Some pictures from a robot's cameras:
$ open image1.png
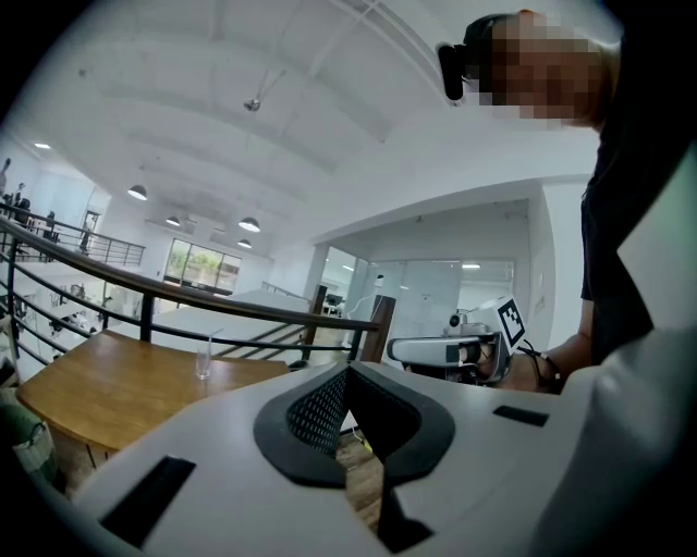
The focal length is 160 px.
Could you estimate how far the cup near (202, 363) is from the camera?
~1.7 feet
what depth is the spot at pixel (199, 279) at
~19.3 feet
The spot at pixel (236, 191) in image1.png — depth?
~13.7 feet
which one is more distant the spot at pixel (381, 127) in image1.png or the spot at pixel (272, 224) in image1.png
the spot at pixel (272, 224) in image1.png
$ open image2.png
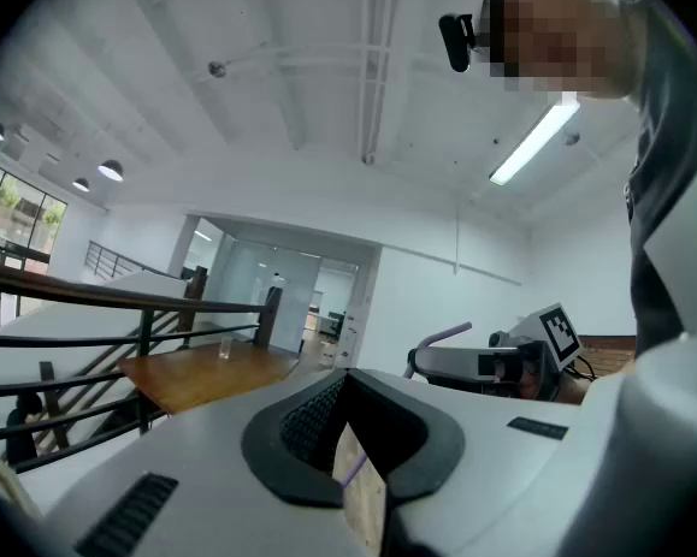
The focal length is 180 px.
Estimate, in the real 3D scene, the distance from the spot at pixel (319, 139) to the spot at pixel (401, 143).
~4.3 feet
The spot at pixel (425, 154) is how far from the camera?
~7.1 feet
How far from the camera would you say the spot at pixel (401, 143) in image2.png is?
~7.0 feet
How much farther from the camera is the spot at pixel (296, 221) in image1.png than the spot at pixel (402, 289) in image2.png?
7.7 feet
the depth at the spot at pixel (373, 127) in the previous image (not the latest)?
~6.2 feet
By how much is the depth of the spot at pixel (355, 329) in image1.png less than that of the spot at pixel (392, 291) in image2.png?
3.0 feet
